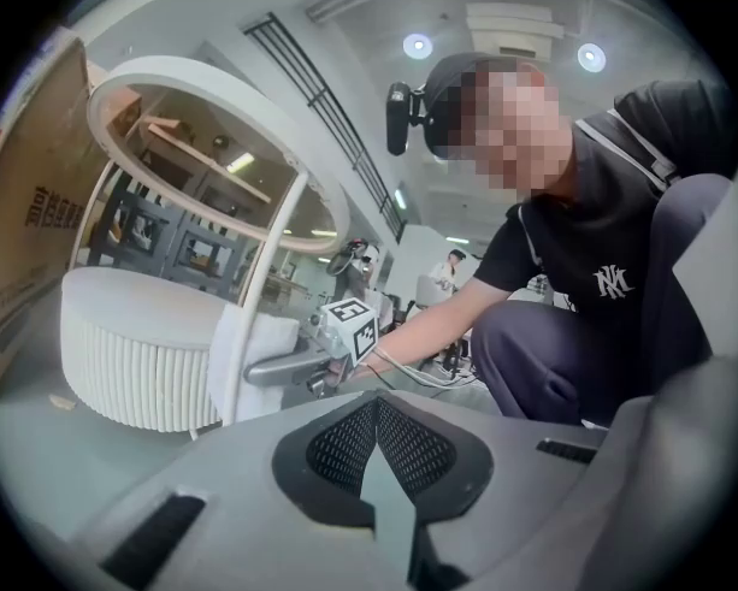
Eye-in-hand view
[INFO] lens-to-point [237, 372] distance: 0.16m
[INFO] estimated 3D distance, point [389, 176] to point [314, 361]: 5.71m
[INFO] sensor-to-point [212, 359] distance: 0.15m
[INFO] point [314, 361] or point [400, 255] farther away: point [400, 255]
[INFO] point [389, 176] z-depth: 4.65m
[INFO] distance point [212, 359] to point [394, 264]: 5.61m
